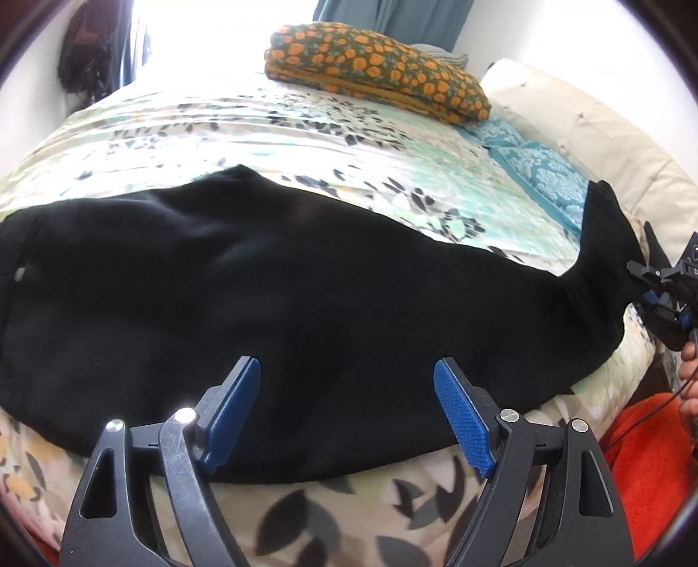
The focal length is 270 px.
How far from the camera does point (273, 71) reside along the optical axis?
0.729 metres

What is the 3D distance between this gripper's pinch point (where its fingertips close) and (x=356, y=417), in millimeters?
37

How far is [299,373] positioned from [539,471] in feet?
0.679

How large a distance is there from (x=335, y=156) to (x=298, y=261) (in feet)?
0.869

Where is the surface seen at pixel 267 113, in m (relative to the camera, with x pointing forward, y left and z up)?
(0.466, 0.165, 0.372)

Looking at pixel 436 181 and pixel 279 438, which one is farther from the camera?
pixel 436 181

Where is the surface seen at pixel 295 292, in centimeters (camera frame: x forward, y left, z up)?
(17.6, 3.3, -0.3)

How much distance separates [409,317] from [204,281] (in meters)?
0.145

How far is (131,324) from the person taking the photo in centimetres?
12.0

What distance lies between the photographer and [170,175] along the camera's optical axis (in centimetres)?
24.5

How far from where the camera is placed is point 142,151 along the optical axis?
27.3 centimetres

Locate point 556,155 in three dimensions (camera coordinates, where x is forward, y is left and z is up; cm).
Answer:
(74.8, -86.4, 54.6)

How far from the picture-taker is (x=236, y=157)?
0.306m

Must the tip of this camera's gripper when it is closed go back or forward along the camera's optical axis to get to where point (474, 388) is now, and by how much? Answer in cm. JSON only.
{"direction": "back", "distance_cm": 4.4}

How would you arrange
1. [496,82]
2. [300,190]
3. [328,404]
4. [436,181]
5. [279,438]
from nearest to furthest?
[279,438], [328,404], [300,190], [436,181], [496,82]

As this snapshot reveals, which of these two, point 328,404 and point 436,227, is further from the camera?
point 436,227

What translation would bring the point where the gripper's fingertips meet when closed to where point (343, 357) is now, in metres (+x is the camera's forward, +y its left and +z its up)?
(0.028, 0.001, -0.007)

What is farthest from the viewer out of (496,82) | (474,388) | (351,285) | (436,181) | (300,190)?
(496,82)

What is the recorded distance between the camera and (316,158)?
0.359 meters

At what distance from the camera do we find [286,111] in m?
0.510

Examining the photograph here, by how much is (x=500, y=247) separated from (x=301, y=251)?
300 millimetres

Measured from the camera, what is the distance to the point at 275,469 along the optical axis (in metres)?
0.106

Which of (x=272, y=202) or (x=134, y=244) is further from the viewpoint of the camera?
(x=272, y=202)

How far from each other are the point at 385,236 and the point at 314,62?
862 millimetres

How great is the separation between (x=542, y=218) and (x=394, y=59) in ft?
2.438

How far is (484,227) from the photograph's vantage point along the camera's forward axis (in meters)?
0.376

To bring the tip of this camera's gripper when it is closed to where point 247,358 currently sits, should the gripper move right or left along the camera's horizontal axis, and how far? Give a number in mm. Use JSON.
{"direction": "left", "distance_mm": 40}
